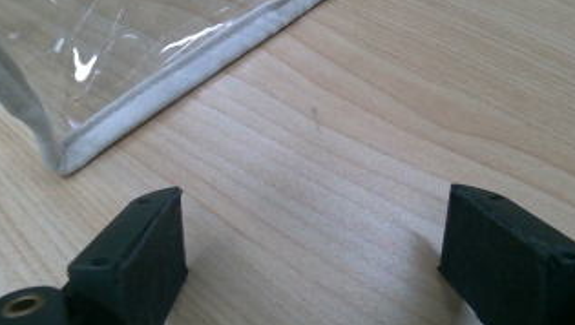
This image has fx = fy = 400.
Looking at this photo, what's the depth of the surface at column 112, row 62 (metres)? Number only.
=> 0.145
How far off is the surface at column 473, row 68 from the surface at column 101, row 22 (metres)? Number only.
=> 0.143
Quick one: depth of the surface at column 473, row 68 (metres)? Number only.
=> 0.147
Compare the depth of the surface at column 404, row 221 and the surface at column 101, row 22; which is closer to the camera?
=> surface at column 404, row 221
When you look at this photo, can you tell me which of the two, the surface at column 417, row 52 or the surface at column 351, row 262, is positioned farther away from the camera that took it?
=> surface at column 417, row 52
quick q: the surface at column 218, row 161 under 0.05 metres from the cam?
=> no
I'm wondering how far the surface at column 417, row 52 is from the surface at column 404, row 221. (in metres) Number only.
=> 0.071
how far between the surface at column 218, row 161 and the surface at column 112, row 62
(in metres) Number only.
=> 0.060
